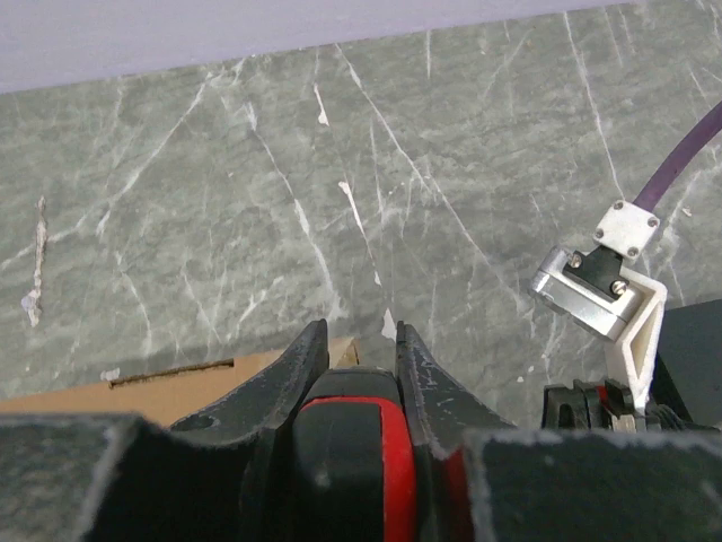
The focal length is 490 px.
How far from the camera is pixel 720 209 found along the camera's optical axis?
37.8cm

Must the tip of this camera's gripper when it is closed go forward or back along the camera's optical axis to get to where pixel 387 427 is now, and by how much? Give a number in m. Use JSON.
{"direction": "back", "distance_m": 0.078}

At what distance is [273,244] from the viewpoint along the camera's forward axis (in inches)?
14.01

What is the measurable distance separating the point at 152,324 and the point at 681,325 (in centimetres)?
34.6

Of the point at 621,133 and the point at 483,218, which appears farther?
the point at 621,133

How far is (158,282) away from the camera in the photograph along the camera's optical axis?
1.114 ft

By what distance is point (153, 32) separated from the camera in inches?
16.24

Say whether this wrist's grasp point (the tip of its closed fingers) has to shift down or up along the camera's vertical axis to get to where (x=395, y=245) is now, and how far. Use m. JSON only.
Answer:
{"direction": "up", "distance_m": 0.037}

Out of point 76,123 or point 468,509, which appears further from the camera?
point 76,123

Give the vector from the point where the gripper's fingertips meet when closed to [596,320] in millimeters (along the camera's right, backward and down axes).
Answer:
(90, -35, 1)

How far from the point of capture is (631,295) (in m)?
0.183

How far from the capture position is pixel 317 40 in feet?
1.488

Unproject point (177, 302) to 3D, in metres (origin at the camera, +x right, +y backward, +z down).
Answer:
(-0.123, -0.333, 0.021)

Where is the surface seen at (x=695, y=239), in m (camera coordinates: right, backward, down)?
(0.261, -0.364, -0.024)

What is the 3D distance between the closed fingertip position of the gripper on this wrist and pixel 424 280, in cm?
20.0

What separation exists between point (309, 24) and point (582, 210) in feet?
0.949

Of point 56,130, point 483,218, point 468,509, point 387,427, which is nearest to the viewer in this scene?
point 468,509

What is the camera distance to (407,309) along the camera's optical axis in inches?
13.12

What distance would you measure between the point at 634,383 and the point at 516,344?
5.83 inches

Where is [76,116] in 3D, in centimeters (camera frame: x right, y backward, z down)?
(-23.3, -40.8, -12.6)

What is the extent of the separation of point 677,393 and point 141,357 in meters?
0.334

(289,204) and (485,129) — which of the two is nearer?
(289,204)

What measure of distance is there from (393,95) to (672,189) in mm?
248

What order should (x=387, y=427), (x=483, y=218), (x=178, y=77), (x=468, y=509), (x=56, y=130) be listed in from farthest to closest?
(x=178, y=77), (x=56, y=130), (x=483, y=218), (x=387, y=427), (x=468, y=509)

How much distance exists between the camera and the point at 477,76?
44.2 centimetres

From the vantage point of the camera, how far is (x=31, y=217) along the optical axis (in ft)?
1.191

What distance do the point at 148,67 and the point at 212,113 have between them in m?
0.079
